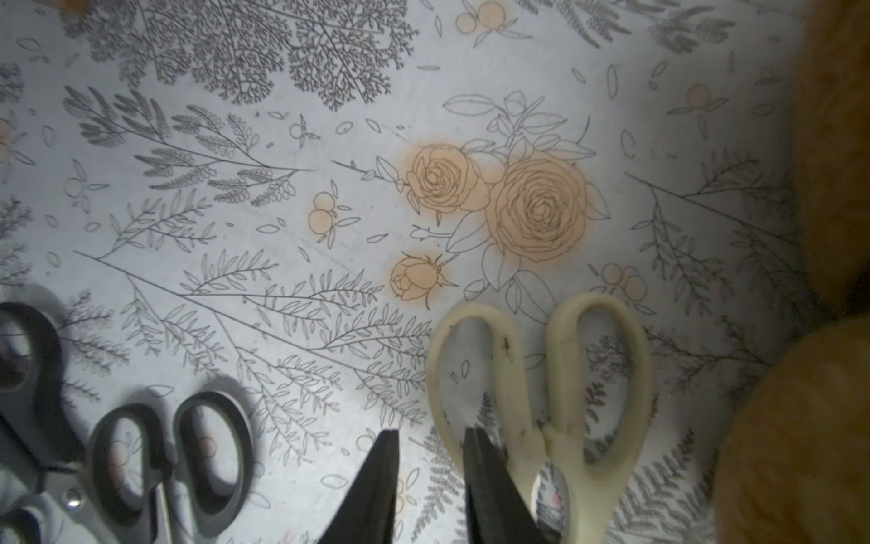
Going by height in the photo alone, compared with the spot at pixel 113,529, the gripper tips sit higher.
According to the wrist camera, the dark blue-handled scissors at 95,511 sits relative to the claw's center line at 1.9 inches down.
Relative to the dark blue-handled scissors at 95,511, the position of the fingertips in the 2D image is higher.
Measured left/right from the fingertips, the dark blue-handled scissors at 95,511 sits 5.4 inches left.
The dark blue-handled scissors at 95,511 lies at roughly 4.8 inches from the camera.
